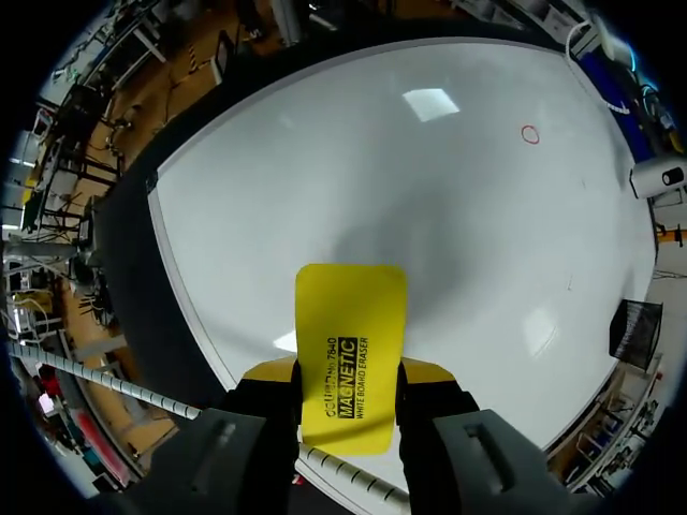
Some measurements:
From where the picture was taken, the eraser @ [351, 355] is about 89 mm away.
In camera coordinates, the surface at [254, 270] has a depth of 160 mm.
The camera's distance to the surface at [302, 187] comes out to 159 mm.
